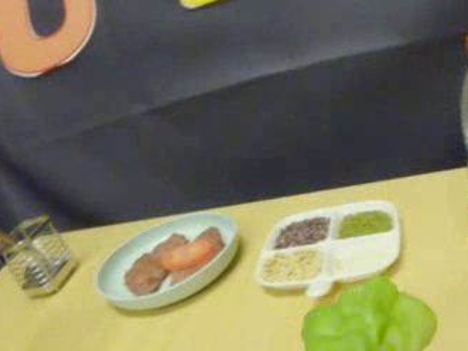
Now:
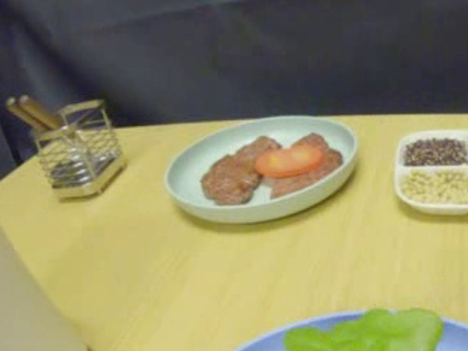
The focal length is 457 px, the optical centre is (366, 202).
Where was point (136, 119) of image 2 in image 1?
[89, 220]
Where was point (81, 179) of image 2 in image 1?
[41, 280]
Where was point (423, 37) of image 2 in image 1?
[310, 118]
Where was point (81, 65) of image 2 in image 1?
[38, 176]
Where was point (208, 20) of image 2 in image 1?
[131, 127]
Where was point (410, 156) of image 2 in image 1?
[280, 239]
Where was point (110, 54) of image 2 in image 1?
[60, 162]
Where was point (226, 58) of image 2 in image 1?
[153, 158]
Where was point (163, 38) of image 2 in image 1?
[99, 146]
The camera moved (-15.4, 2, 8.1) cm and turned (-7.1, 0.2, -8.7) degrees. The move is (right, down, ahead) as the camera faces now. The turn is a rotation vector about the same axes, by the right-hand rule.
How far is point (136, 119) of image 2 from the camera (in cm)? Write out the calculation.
In image 1: (89, 220)
Lens distortion: too large to triangulate
Estimated depth ≈ 77.4 cm
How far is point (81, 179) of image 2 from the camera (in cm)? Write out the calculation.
In image 1: (41, 280)
Lens distortion: too large to triangulate
Estimated depth ≈ 45.9 cm
